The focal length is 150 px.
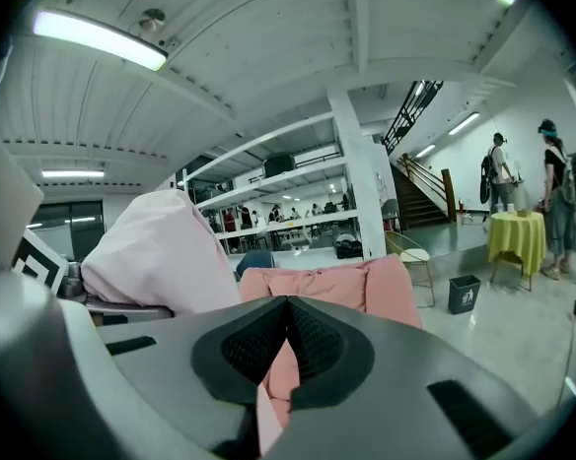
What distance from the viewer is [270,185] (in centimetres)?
140.8

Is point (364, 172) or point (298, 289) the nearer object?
point (298, 289)

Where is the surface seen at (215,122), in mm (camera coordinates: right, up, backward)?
(-1160, 1695, -1920)

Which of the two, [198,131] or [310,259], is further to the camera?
[198,131]

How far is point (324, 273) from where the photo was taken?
0.55 meters

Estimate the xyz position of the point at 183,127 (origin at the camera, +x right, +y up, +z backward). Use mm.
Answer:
(-1658, 1608, -1795)

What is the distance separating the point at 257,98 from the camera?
5.532 ft

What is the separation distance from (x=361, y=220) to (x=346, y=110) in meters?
1.28

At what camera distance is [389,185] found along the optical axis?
2907 millimetres

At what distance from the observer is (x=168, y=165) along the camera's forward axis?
8.407 ft

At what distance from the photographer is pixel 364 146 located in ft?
4.35

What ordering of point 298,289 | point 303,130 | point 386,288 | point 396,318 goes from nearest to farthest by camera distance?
point 396,318
point 386,288
point 298,289
point 303,130

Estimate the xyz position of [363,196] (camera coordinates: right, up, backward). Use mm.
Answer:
(744, 330, -1353)

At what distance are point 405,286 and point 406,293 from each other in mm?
21

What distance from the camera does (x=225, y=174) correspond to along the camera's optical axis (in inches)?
75.69

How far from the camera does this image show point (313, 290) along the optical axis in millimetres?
511

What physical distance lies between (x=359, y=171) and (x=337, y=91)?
42.23 inches

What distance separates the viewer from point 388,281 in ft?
1.28

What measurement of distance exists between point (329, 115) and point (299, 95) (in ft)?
3.30

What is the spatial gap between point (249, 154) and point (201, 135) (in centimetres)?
147.4

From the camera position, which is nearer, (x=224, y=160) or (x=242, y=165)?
(x=224, y=160)

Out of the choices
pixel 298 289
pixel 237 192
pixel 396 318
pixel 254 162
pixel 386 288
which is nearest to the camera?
pixel 396 318

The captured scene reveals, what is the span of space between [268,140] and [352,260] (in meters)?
1.30
